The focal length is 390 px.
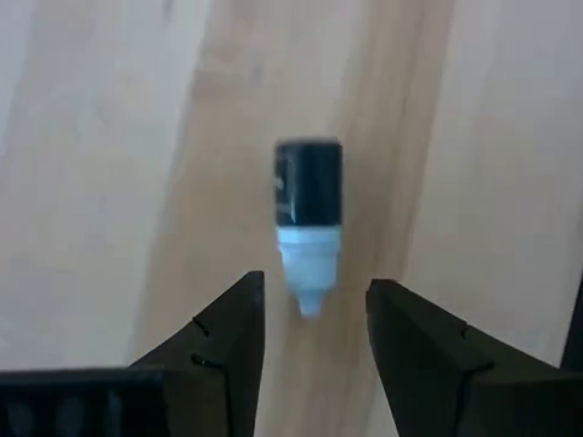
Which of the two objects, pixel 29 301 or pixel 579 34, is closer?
pixel 29 301

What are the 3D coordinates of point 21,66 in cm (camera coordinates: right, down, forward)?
(-7.6, -4.3, 10.8)

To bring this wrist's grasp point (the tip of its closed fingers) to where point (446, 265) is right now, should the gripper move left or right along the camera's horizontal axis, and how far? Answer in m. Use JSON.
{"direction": "right", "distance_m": 0.042}

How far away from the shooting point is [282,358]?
0.12 m

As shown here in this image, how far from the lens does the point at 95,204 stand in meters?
0.11

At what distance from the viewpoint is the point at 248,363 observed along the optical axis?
7.5 cm

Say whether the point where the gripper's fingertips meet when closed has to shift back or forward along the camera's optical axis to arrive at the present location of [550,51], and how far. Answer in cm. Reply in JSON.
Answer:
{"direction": "forward", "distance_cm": 2.2}

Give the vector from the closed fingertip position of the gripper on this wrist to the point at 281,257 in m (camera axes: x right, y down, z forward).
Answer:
(-0.011, -0.008, 0.010)

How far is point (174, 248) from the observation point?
0.12 metres

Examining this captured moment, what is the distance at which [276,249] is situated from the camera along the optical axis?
12.0 cm

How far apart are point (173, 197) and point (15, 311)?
5.5 centimetres

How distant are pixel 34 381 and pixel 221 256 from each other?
0.273 feet

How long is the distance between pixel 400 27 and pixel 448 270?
7.9 centimetres

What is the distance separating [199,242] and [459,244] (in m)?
0.08

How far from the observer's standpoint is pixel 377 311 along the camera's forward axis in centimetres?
9.6

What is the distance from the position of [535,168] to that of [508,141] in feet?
0.04

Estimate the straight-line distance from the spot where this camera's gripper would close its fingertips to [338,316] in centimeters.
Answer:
1.8

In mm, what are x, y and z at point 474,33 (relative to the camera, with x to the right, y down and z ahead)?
(59, -60, 128)

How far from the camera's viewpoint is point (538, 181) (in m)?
0.13

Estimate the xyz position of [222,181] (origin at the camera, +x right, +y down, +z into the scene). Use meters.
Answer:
(-0.020, -0.011, 0.117)

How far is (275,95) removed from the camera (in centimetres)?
11.9

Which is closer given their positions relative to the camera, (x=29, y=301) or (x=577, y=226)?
(x=29, y=301)

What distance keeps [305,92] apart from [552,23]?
88mm

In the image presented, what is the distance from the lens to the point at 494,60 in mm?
129
